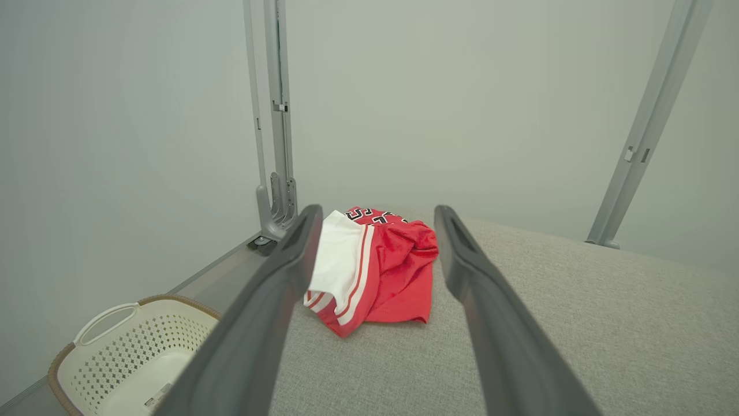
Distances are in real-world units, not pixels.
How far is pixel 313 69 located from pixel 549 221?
824mm

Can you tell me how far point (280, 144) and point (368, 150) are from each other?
0.336 meters

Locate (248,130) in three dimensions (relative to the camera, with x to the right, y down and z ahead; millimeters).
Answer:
(-364, -208, 849)

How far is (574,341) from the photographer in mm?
296

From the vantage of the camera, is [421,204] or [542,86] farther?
[421,204]

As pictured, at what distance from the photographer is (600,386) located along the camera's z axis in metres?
0.255

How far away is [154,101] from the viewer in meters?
0.573

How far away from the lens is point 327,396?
25.3 cm

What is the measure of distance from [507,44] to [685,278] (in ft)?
1.900

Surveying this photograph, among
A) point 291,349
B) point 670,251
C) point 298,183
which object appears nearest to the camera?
point 291,349

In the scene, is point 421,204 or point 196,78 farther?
point 421,204

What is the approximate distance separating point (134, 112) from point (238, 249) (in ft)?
1.626

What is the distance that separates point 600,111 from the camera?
65.0 cm

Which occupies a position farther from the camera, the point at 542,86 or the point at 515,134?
the point at 515,134

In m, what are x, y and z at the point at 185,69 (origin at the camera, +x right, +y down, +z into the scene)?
(-0.413, -0.290, 0.620)

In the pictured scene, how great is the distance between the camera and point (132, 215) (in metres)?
0.577

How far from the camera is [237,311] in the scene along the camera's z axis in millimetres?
65

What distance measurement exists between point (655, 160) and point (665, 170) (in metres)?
0.035

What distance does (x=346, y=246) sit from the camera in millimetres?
374

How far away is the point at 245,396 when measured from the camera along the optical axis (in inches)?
2.12

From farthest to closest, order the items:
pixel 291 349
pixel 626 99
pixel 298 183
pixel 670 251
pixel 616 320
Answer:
pixel 298 183 > pixel 670 251 > pixel 626 99 > pixel 616 320 > pixel 291 349

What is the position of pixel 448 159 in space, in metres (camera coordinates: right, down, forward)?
(0.229, -0.117, 0.824)

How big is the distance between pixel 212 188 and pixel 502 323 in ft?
2.737
